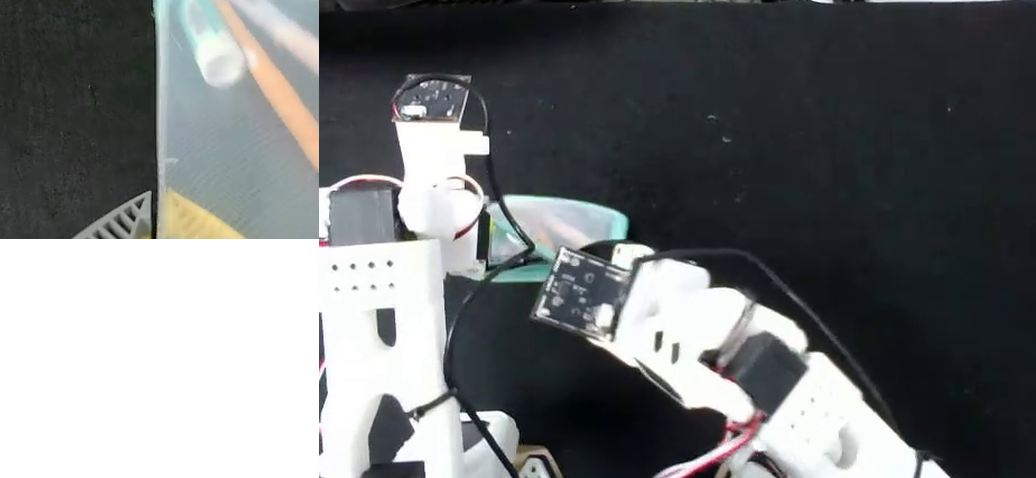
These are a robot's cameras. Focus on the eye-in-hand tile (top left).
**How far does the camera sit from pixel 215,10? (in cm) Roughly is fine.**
around 17 centimeters

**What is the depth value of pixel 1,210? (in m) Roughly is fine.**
around 0.26 meters

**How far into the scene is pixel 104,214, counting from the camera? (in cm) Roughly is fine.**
around 25 centimeters

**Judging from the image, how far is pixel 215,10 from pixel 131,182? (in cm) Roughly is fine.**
around 12 centimeters

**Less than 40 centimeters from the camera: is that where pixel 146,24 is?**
yes

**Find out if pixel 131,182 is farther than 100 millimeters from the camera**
yes

